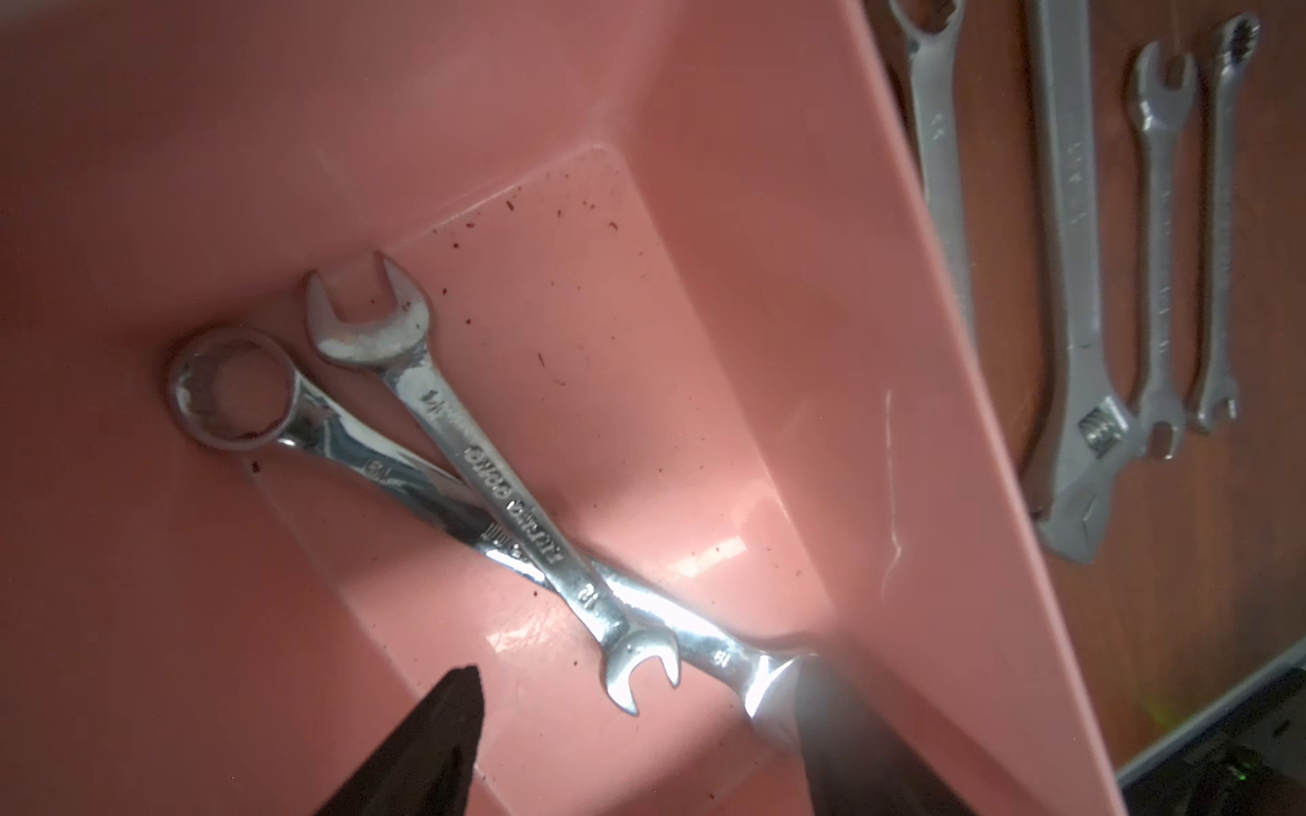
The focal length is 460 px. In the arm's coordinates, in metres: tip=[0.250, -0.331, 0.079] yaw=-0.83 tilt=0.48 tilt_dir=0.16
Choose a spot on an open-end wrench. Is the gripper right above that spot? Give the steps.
Open-end wrench: pixel (1158, 106)
Going straight down, the gripper lands at: (597, 558)
Offset right in the picture ≈ 0.241 m
Offset up in the picture ≈ 0.164 m
Picture right, in the arm's axes = (cos(yaw), sin(yaw)) = (cos(-0.83), sin(-0.83)) = (0.675, -0.738)
Picture up, in the arm's axes = (-sin(yaw), cos(yaw)) = (0.738, 0.675)
Move = offset right · picture right + offset up · picture up = 0.241 · (0.675, -0.738) + 0.164 · (0.738, 0.675) = (0.284, -0.067) m
Goal = tip + move = (0.250, -0.331) + (0.284, -0.067) = (0.534, -0.398) m
Length of the move = √(0.284² + (-0.067)²) = 0.292 m
Lined up (within 0.02 m)? 0.292 ≥ 0.02, so no
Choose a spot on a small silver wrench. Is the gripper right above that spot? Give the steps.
Small silver wrench: pixel (932, 49)
Going straight down, the gripper lands at: (597, 558)
Offset right in the picture ≈ 0.122 m
Offset up in the picture ≈ 0.168 m
Picture right, in the arm's axes = (cos(yaw), sin(yaw)) = (cos(-0.83), sin(-0.83)) = (0.675, -0.738)
Picture up, in the arm's axes = (-sin(yaw), cos(yaw)) = (0.738, 0.675)
Move = offset right · picture right + offset up · picture up = 0.122 · (0.675, -0.738) + 0.168 · (0.738, 0.675) = (0.206, 0.023) m
Goal = tip + move = (0.250, -0.331) + (0.206, 0.023) = (0.456, -0.308) m
Length of the move = √(0.206² + 0.023²) = 0.207 m
Lined up (within 0.02 m)? 0.207 ≥ 0.02, so no
